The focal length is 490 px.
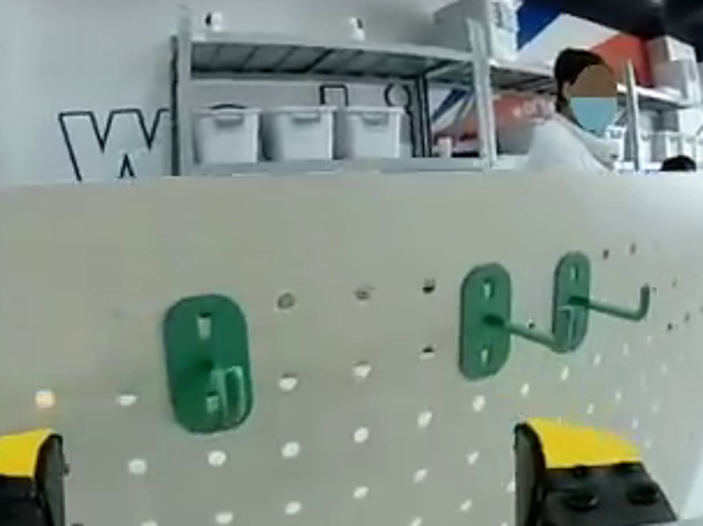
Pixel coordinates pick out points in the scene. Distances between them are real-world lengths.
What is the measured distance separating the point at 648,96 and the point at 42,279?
413.5cm

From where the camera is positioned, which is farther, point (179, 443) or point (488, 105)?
point (488, 105)

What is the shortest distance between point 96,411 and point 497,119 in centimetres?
313.7

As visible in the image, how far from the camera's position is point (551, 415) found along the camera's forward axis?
0.209 metres

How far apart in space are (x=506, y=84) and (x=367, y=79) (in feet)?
2.909

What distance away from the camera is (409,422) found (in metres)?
0.175

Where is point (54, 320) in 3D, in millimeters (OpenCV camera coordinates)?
(-84, 19, 121)

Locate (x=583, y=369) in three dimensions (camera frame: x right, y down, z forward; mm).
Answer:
(113, 53, 215)

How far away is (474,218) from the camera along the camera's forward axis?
0.175 m

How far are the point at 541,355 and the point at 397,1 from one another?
3124mm

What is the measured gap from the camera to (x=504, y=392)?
19.3cm

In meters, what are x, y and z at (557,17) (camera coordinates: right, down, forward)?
(1.764, -1.922, 3.398)

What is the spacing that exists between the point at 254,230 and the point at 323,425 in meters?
0.070

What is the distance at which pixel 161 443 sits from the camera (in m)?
0.139

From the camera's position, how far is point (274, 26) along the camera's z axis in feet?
8.173

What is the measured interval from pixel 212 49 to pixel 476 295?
6.883ft

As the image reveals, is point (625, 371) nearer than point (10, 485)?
No

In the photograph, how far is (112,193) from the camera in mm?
124

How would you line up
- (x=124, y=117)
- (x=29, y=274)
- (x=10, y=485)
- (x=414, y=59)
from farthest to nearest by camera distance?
1. (x=414, y=59)
2. (x=124, y=117)
3. (x=29, y=274)
4. (x=10, y=485)

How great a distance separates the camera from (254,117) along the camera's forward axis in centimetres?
199.6

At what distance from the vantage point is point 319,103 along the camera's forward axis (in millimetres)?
2676

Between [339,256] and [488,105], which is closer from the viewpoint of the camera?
[339,256]

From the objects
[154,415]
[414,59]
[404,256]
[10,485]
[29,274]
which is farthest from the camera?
[414,59]
